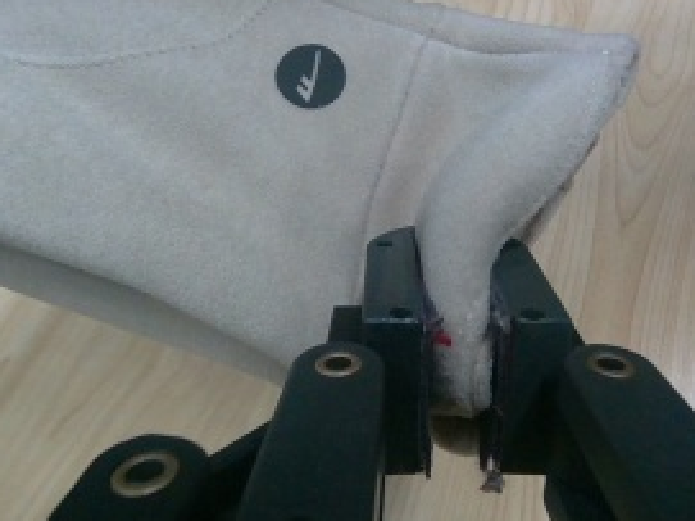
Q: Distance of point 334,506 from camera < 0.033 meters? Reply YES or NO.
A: NO
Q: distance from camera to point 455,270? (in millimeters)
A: 93
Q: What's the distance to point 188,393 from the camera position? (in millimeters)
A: 262
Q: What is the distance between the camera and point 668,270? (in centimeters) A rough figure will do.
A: 22
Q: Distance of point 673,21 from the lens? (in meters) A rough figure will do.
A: 0.30
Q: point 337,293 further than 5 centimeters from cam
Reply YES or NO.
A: YES
